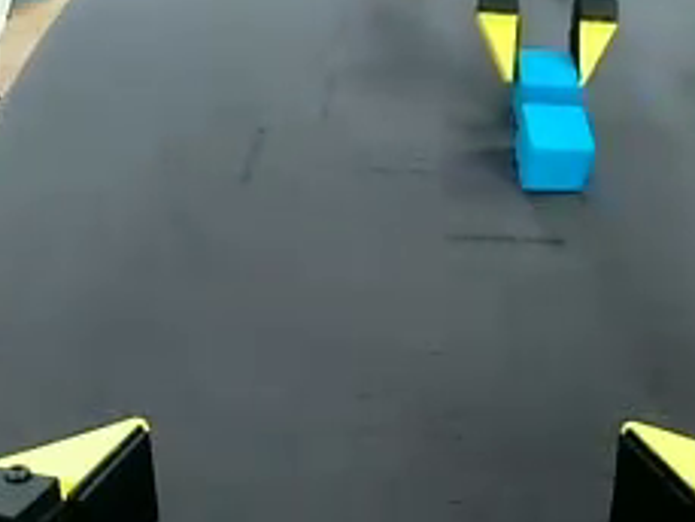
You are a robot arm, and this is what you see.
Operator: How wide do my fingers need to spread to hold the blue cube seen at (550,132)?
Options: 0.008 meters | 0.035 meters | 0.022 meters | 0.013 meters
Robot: 0.035 meters
